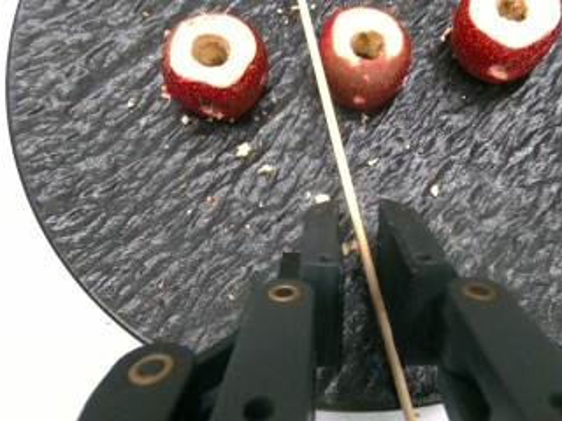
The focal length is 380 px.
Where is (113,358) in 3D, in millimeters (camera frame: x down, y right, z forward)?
(47, -53, 127)

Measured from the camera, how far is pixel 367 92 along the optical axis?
112 mm

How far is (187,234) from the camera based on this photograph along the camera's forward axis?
116mm

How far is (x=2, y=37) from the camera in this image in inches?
6.01

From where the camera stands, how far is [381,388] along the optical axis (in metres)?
0.096

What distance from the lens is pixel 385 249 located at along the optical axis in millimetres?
85

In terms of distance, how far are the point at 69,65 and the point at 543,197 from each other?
0.499 ft

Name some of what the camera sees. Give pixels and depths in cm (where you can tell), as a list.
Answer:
- skewer [341, 176]
- plate [102, 218]: 11.5 cm

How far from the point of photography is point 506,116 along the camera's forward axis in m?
0.117

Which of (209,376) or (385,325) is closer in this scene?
(209,376)

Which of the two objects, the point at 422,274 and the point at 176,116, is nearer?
the point at 422,274

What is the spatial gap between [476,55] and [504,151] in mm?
31

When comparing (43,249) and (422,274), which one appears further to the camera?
(43,249)

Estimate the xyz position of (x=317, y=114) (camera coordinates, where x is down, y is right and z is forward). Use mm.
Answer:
(-32, 12, 125)

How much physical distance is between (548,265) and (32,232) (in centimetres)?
16.4

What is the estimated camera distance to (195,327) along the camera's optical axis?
0.105m

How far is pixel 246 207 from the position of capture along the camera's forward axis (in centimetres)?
11.9

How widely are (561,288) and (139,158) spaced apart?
5.06 inches
